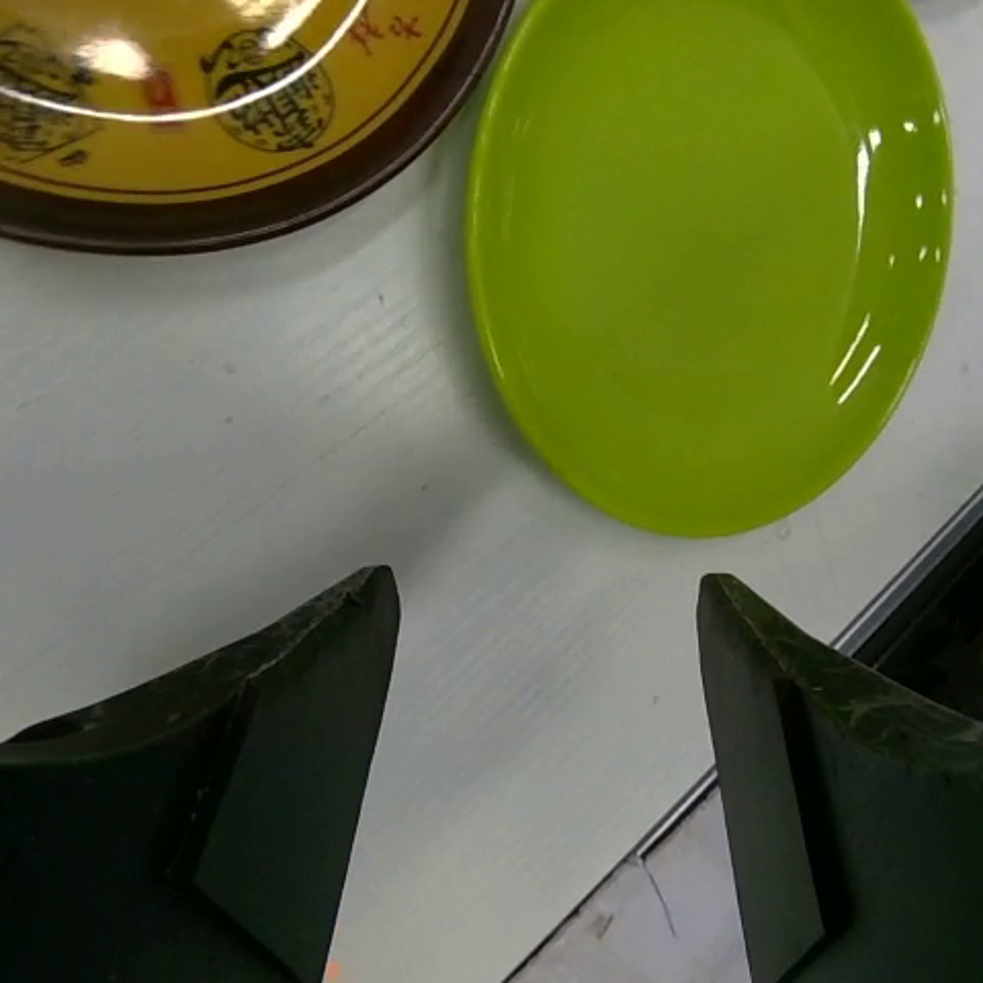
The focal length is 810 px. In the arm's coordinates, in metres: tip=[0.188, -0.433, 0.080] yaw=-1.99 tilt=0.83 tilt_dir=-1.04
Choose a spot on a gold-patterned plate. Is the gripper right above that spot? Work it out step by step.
Gold-patterned plate: at (177, 125)
Where the gripper would land: (433, 525)
Error right in the picture ≈ -0.049 m
Error up in the picture ≈ 0.082 m
Picture right, in the arm's axes = (cos(yaw), sin(yaw)) = (cos(-1.99), sin(-1.99)) = (-0.407, -0.913)
Picture up, in the arm's axes = (-sin(yaw), cos(yaw)) = (0.913, -0.407)
Move = error right × picture right + error up × picture up = -0.049 × (-0.407, -0.913) + 0.082 × (0.913, -0.407) = (0.095, 0.011) m
New position = tip + move = (0.188, -0.433) + (0.095, 0.011) = (0.283, -0.422) m
Length of the move = √(0.095² + 0.011²) = 0.096 m
Lined up (within 0.02 m)? 0.096 ≥ 0.02, so no
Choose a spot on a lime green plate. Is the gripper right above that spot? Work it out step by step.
Lime green plate: at (711, 246)
Where the gripper would land: (433, 525)
Error right in the picture ≈ 0.076 m
Error up in the picture ≈ 0.066 m
Picture right, in the arm's axes = (cos(yaw), sin(yaw)) = (cos(-1.99), sin(-1.99)) = (-0.407, -0.913)
Picture up, in the arm's axes = (-sin(yaw), cos(yaw)) = (0.913, -0.407)
Move = error right × picture right + error up × picture up = 0.076 × (-0.407, -0.913) + 0.066 × (0.913, -0.407) = (0.029, -0.096) m
New position = tip + move = (0.188, -0.433) + (0.029, -0.096) = (0.217, -0.529) m
Length of the move = √(0.029² + (-0.096)²) = 0.100 m
Lined up (within 0.02 m)? 0.100 ≥ 0.02, so no
